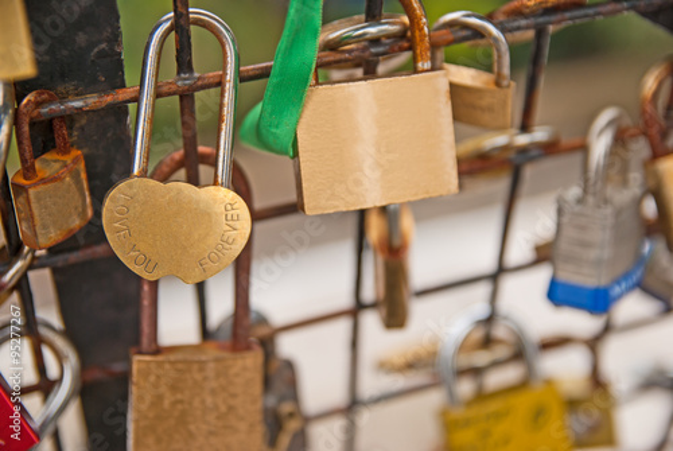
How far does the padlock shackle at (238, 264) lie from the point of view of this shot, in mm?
About 331 mm from the camera.

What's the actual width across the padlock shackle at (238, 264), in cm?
Roughly 3.5 cm.

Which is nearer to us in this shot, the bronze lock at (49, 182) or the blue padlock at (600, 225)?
The bronze lock, I think.

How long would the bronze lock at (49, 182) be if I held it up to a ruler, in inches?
Estimated 1.7 in.

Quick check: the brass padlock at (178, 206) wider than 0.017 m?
Yes.

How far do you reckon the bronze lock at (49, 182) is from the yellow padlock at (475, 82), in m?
Estimated: 0.133 m.

